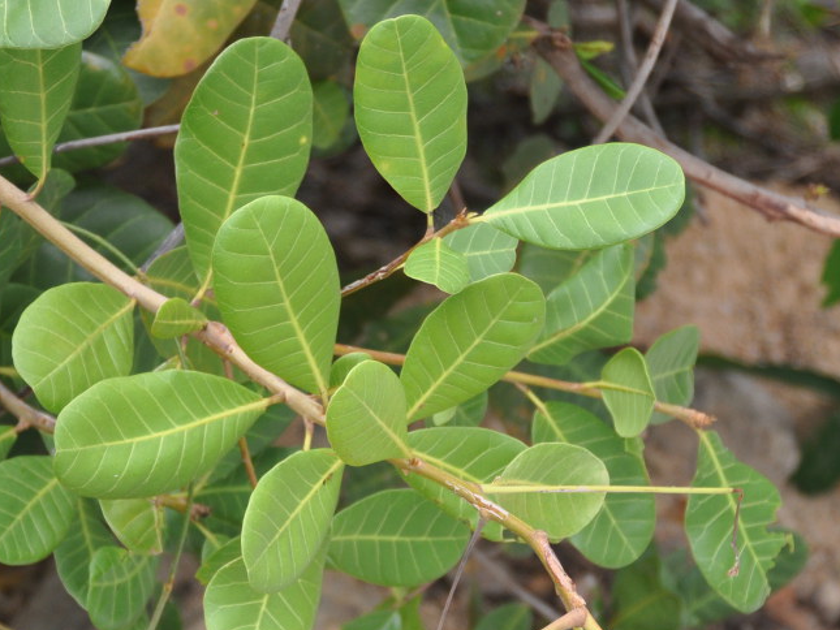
How long is the green leaf seen at (x=241, y=138) at its longest point?
roughly 11.6 centimetres
Can you estimate how wide the green leaf seen at (x=241, y=138) actually is?
roughly 6.5 centimetres
Let me check the distance from the green leaf seen at (x=241, y=138) to the dried twig seen at (x=702, y=168).
roughly 37.6 centimetres
